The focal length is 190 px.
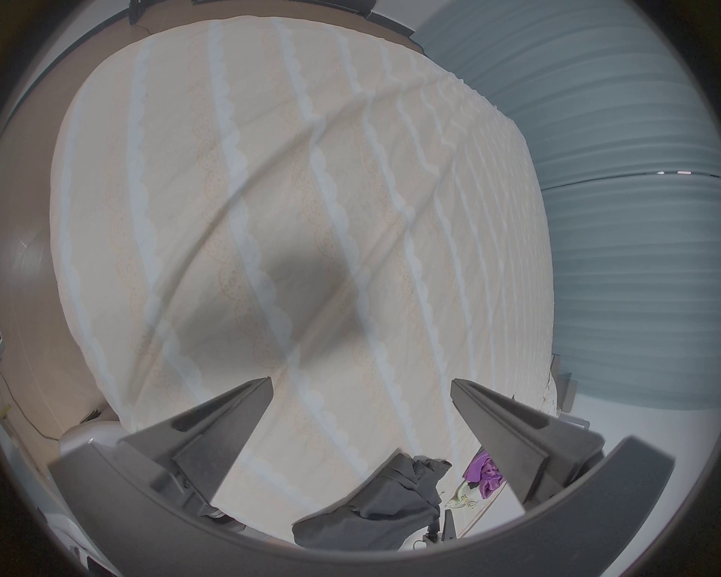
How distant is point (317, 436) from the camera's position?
0.152 metres

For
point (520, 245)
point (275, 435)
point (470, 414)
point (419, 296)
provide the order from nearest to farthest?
point (470, 414), point (275, 435), point (419, 296), point (520, 245)

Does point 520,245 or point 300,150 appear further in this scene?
point 520,245

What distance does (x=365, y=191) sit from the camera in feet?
0.562

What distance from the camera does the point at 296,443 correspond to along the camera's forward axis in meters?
0.142

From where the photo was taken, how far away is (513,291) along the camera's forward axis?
37.7 centimetres

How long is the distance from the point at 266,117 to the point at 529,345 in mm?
828

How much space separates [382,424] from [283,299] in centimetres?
17.3

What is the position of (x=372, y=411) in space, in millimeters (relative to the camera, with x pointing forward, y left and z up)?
(183, -14, -129)

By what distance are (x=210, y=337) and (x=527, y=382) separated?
93.5 cm

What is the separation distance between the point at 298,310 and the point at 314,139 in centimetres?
14.7

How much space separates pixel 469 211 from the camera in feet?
0.873

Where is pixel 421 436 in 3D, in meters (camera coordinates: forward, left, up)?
(0.228, -0.087, -0.208)

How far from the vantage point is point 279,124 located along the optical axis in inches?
5.05

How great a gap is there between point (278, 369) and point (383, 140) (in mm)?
244

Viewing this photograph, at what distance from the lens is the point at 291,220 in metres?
0.139

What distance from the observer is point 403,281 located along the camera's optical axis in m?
0.196

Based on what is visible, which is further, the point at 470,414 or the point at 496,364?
the point at 496,364

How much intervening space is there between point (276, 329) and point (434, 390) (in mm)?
216

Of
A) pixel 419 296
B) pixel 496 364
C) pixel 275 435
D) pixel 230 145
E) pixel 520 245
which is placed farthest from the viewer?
pixel 520 245

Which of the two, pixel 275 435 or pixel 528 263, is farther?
pixel 528 263

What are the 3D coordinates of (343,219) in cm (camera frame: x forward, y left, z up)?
(16.0, 1.4, 5.8)

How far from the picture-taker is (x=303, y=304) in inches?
5.72
